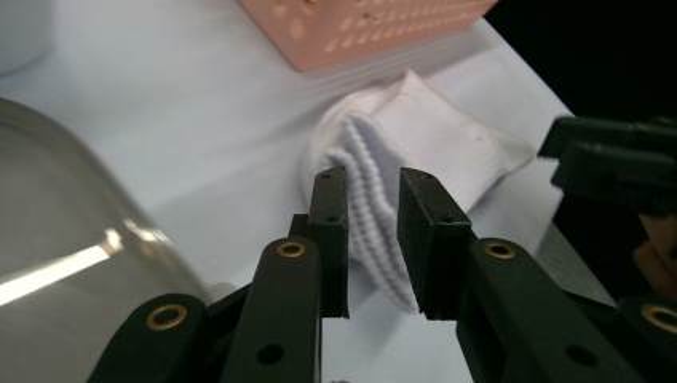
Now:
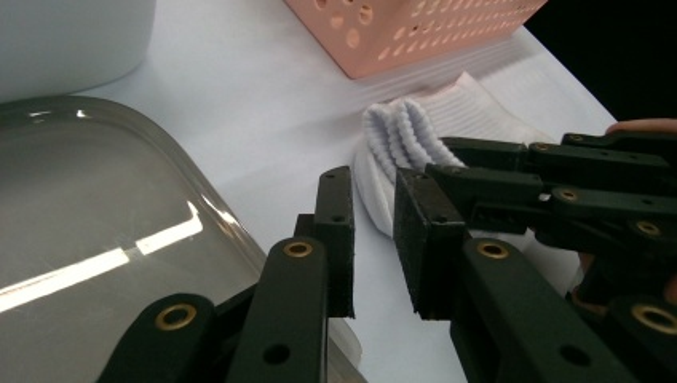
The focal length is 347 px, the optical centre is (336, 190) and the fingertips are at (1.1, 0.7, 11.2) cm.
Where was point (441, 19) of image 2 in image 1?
[392, 10]
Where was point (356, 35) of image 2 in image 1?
[301, 25]
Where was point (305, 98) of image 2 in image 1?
[246, 92]
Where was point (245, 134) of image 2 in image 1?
[173, 134]
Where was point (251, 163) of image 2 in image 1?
[180, 167]
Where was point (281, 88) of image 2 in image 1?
[219, 81]
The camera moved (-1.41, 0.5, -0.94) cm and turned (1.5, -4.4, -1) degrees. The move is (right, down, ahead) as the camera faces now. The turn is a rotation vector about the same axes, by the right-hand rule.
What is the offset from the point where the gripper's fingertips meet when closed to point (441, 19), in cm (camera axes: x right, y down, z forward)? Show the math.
Match in image 1: (392, 10)
Lens distortion: small
Without the rotation = (392, 10) rotated by (-1.5, 4.4, 1) degrees = (422, 20)
Shift in x = 422 - 441 = -19 px
Pixels from centre = 422 - 336 = 86 px
Depth = (focal length * move right - pixels from centre * move ahead) / shift = (347 * (-1.41) - 86 * (-0.94)) / (-19) = (-489.27 - (-80.84)) / (-19) = -408.43 / (-19) = 21.5 cm
Right of the camera = (x - centre x) * depth / focal length = (441 - 336) * 21.5 / 347 = 6.5 cm
Down from the camera = (y - centre y) * depth / focal length = (19 - 190) * 21.5 / 347 = -10.6 cm
Offset = (right, down, depth) - fingertips = (6.5, -10.6, 21.5) - (1.1, 0.7, 11.2) = (5.4, -11.3, 10.3) cm
Between the fingers? no
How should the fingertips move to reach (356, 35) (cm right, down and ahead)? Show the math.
Match in image 1: (301, 25)
Lens distortion: small
Without the rotation = (301, 25) rotated by (-1.5, 4.4, 1) degrees = (331, 36)
Shift in x = 331 - 356 = -25 px
Pixels from centre = 331 - 336 = -5 px
Depth = (focal length * move right - pixels from centre * move ahead) / shift = (347 * (-1.41) - (-5) * (-0.94)) / (-25) = (-489.27 - 4.7) / (-25) = -493.97 / (-25) = 19.8 cm
Right of the camera = (x - centre x) * depth / focal length = (356 - 336) * 19.8 / 347 = 1.1 cm
Down from the camera = (y - centre y) * depth / focal length = (35 - 190) * 19.8 / 347 = -8.8 cm
Offset = (right, down, depth) - fingertips = (1.1, -8.8, 19.8) - (1.1, 0.7, 11.2) = (0.0, -9.5, 8.6) cm
Between the fingers? no
